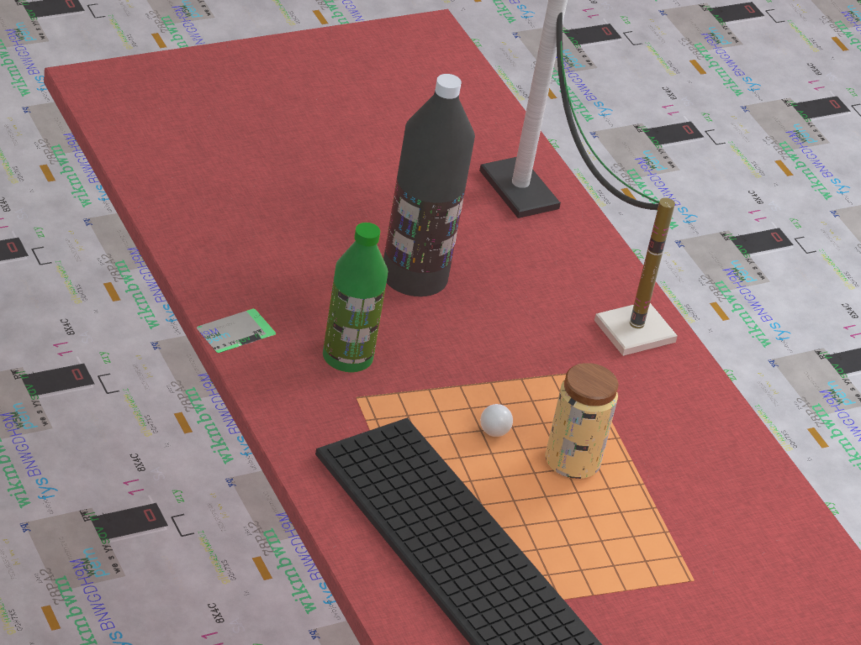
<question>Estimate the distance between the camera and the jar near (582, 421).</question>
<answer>3.10 m.</answer>
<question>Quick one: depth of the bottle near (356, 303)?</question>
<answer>3.18 m.</answer>
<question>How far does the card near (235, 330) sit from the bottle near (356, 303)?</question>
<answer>0.19 m.</answer>
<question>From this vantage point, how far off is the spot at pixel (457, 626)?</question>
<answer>2.94 m.</answer>
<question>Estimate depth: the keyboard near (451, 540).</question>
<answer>3.03 m.</answer>
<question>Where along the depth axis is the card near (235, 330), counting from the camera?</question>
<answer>3.28 m.</answer>
